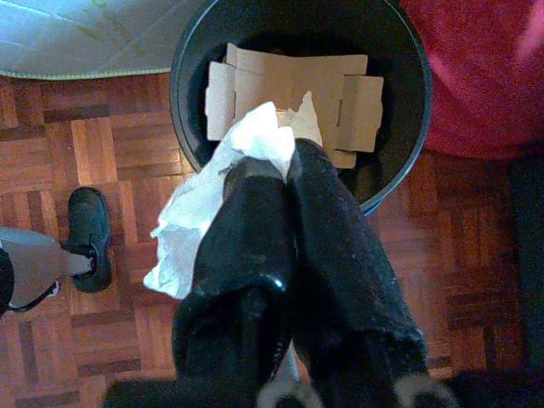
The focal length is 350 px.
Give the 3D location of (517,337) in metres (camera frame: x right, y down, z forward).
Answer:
(0.516, 0.282, 0.698)

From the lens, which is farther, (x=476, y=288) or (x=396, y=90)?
(x=476, y=288)

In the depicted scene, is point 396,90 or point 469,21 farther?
point 396,90

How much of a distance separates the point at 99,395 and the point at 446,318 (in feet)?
2.334

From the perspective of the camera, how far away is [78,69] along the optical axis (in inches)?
22.73

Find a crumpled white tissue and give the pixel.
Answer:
[195, 203]

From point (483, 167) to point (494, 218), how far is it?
105mm

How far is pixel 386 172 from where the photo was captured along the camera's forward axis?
0.412 m

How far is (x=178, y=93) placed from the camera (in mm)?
372

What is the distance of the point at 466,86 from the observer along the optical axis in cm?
41.5

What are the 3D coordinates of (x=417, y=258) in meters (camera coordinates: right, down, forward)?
(0.299, 0.115, 0.681)

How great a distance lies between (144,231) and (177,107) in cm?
35.3

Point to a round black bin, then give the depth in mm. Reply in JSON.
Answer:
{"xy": [408, 76], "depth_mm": 405}

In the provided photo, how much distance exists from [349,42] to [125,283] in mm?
575

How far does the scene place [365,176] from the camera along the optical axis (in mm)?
440

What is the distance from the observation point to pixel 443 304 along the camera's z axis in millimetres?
689

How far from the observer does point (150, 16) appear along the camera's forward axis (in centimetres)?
44.5

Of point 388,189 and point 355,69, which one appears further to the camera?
point 355,69

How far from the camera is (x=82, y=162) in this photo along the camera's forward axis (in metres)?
0.641
